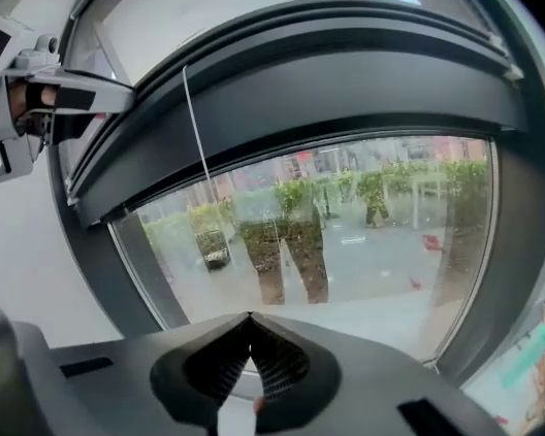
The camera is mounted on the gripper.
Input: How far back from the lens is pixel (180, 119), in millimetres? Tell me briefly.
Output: Measured from the camera, pixel (180, 119) is 134 mm away.
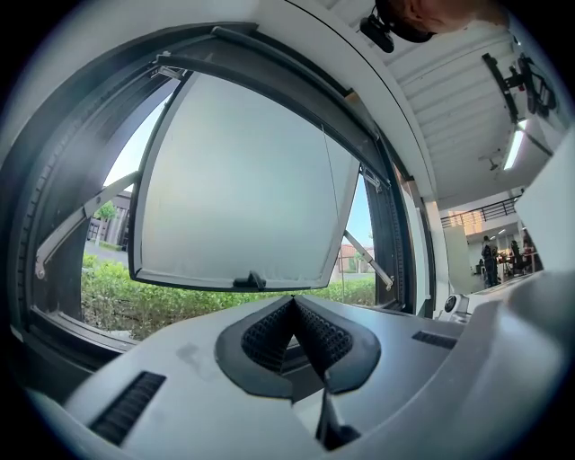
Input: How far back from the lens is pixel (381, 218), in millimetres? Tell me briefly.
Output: Measured from the camera, pixel (381, 218) is 492 mm away.
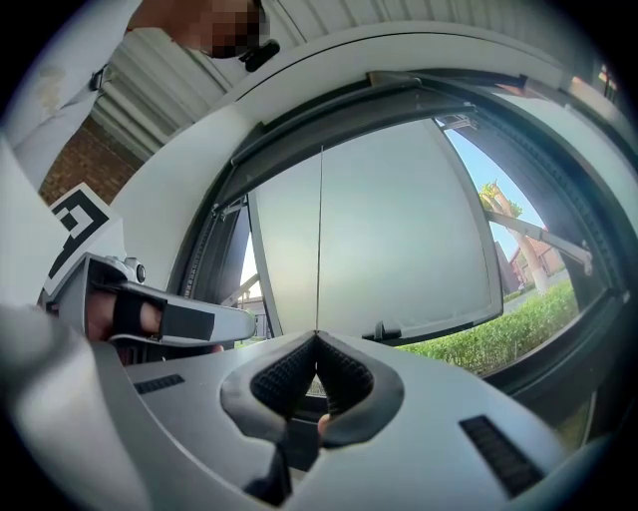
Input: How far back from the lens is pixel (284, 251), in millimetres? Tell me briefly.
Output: Measured from the camera, pixel (284, 251) is 554 mm away.
